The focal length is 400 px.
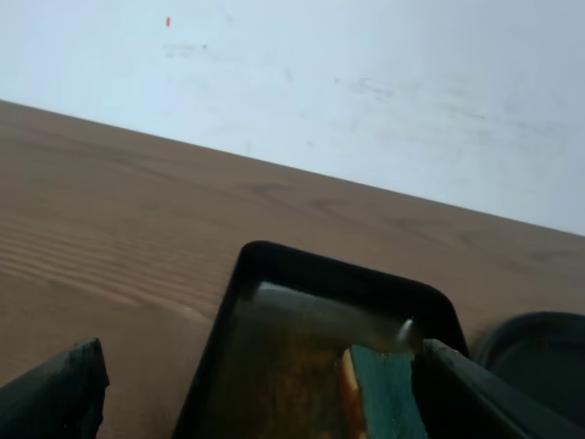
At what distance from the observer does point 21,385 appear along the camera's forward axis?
0.065m

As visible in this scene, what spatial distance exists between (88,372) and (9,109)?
639 millimetres

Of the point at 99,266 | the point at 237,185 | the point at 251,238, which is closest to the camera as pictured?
the point at 99,266

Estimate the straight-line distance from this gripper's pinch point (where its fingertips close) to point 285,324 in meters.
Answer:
0.244

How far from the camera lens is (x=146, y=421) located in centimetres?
23.6

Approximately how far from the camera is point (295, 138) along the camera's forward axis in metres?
0.586

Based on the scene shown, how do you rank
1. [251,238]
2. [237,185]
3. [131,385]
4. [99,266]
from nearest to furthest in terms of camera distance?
[131,385]
[99,266]
[251,238]
[237,185]

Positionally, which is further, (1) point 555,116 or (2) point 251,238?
(1) point 555,116

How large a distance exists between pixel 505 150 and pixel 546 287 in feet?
0.652

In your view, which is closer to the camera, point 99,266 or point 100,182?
point 99,266

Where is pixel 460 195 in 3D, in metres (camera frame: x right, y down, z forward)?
(0.255, -0.036, 0.628)

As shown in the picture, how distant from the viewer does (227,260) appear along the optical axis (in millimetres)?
389

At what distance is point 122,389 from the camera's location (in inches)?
9.76

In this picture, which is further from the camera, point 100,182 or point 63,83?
point 63,83

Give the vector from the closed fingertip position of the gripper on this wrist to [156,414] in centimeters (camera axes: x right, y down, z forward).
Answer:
(-7.7, 8.8, 14.7)

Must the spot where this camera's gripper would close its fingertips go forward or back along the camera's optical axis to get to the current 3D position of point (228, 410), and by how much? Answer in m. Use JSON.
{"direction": "forward", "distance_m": 0.160}

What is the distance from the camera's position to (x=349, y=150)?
1.949 feet

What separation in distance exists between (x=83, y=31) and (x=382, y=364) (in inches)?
21.98

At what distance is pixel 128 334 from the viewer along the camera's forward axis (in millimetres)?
285

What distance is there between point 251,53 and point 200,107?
0.109 meters

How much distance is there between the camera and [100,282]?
320 millimetres

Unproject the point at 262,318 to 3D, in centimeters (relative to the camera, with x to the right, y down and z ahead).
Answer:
(-2.6, 8.3, 33.0)

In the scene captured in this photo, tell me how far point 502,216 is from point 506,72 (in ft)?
0.730

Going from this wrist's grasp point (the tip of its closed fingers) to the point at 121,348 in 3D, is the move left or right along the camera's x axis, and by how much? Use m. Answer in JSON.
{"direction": "left", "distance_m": 0.114}

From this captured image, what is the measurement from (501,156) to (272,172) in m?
0.330

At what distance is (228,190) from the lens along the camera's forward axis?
51.1cm

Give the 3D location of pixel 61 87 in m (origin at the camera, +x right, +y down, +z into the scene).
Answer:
(-0.346, -0.198, 0.564)
